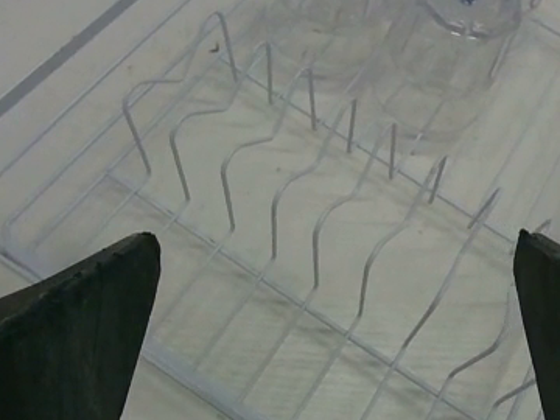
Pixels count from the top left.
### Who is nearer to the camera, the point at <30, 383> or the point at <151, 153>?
point at <30, 383>

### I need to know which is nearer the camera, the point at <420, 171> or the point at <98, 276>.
point at <98, 276>

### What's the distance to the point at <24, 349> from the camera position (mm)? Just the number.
96

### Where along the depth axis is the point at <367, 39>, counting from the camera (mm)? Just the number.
451

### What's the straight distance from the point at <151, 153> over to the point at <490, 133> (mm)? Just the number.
239

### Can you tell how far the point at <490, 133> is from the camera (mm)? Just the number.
431

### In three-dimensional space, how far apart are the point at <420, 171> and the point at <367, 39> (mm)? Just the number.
115

